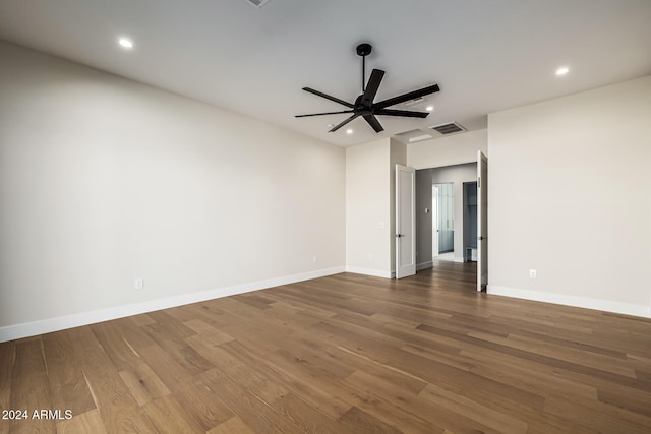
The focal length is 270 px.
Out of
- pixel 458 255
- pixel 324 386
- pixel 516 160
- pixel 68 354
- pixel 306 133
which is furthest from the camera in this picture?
pixel 458 255

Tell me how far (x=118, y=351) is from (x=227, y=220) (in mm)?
2320

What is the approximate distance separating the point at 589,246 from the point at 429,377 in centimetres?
346

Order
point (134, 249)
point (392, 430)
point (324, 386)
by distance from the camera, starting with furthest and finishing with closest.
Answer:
point (134, 249), point (324, 386), point (392, 430)

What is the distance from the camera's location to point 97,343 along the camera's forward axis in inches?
107

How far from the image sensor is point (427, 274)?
20.5 feet

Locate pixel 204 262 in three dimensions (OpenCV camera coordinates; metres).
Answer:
(-1.87, 0.71, 4.22)

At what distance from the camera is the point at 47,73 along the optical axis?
9.85 ft

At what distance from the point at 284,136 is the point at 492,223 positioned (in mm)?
4084

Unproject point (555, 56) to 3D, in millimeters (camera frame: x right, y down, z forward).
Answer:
(2538, -1770, 2994)

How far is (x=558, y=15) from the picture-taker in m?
2.39

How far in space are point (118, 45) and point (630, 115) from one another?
20.4 feet

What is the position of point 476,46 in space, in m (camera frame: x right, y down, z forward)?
(1.57, -1.78, 2.83)

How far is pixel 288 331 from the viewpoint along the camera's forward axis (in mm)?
2998

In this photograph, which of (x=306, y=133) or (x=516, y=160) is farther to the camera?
(x=306, y=133)

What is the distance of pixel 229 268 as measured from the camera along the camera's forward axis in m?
4.51

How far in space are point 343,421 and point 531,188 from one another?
4.40 meters

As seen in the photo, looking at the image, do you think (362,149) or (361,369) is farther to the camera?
(362,149)

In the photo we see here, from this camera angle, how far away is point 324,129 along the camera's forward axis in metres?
5.38

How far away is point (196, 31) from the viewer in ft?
8.63

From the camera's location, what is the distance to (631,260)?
3.55m

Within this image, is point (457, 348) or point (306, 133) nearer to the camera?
point (457, 348)

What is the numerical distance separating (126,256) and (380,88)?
158 inches
